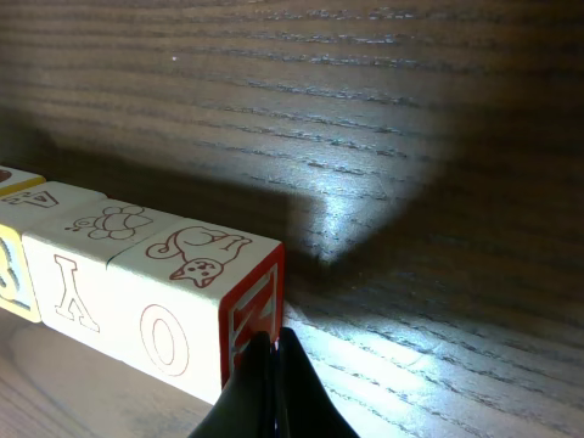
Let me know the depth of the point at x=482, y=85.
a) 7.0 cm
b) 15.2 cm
a
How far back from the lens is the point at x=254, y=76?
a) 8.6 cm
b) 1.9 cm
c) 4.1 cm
a
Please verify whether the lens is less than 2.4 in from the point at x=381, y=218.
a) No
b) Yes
a
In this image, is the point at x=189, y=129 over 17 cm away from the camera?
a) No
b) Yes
a
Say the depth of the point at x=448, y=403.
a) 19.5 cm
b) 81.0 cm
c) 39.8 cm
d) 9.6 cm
d
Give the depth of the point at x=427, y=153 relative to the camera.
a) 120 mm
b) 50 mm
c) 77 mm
c
